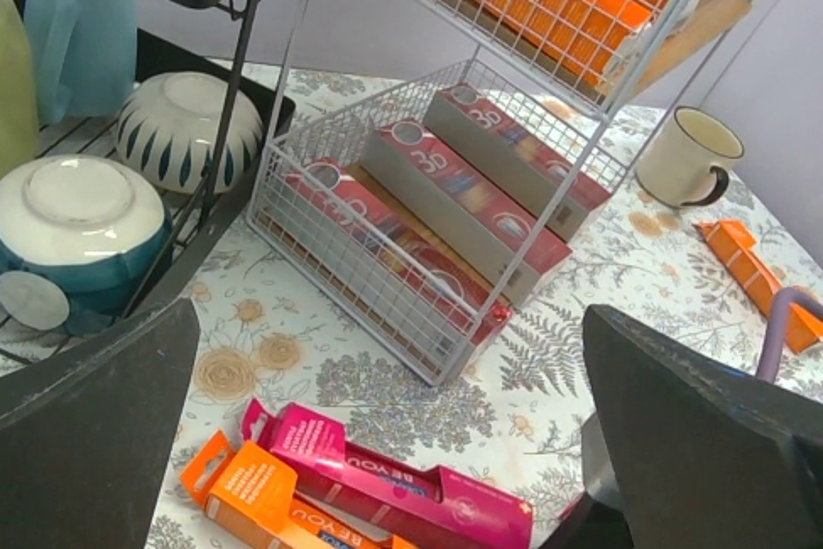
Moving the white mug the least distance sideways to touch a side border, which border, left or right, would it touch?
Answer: right
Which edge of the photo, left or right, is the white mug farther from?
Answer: left
